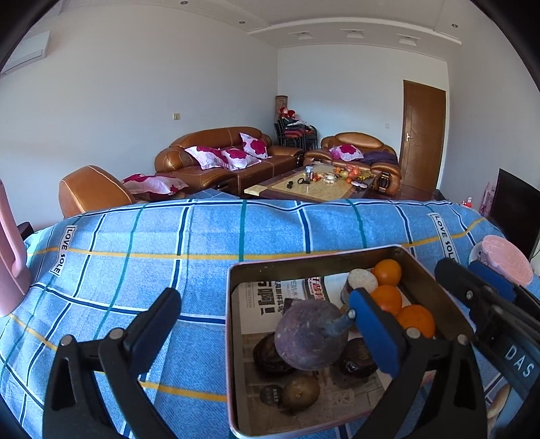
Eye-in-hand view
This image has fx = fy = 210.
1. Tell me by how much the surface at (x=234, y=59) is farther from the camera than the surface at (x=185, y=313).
2.32 m
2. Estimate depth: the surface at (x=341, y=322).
0.10 m
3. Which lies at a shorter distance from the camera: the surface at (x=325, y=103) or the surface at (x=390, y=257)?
the surface at (x=390, y=257)
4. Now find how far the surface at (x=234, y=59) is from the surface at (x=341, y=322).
3.79 m
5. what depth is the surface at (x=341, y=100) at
3.19 m
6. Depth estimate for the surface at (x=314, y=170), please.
1.93 m
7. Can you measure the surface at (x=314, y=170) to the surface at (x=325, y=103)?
2.49 m
